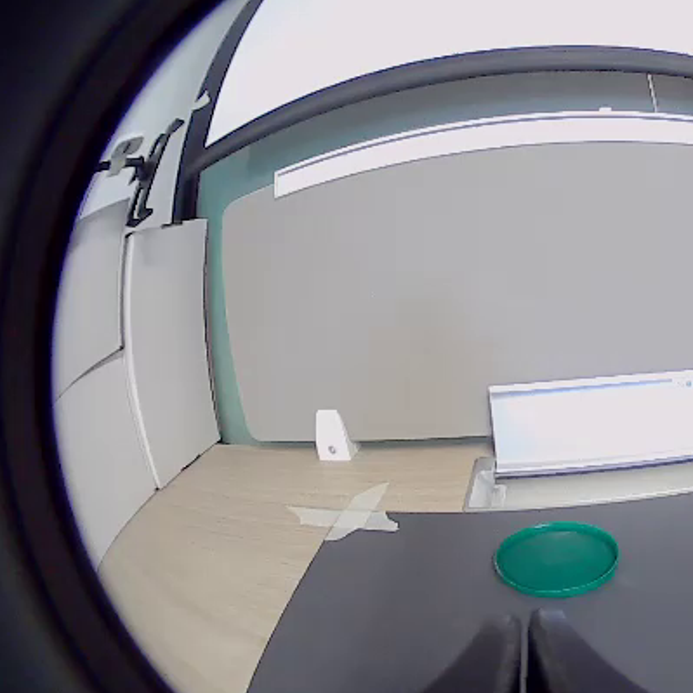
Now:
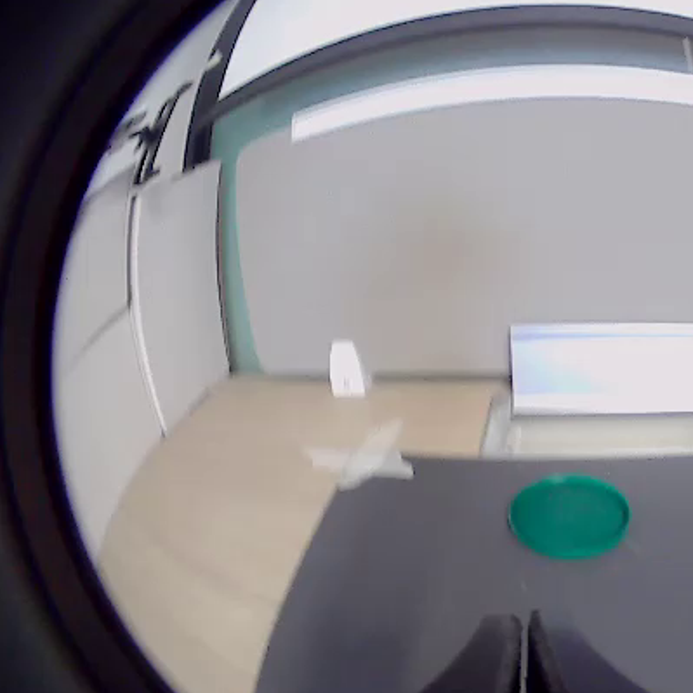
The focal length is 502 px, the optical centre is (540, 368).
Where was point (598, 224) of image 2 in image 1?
[569, 278]
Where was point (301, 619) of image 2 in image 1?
[287, 653]
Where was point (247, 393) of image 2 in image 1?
[236, 458]
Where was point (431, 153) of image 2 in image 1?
[404, 215]
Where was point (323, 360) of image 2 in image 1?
[309, 429]
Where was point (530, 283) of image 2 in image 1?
[506, 343]
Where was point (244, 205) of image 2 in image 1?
[227, 268]
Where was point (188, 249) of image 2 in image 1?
[176, 308]
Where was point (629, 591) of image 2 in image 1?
[624, 621]
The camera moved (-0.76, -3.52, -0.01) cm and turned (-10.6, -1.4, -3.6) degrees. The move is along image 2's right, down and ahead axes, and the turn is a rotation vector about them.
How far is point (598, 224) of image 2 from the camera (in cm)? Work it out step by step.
Same point in image 1: (569, 278)
Lens distortion: too large to triangulate
Depth by eye ≈ 45.2 cm
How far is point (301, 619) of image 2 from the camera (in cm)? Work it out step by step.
Same point in image 1: (287, 653)
Lens distortion: too large to triangulate
Depth by eye ≈ 23.8 cm
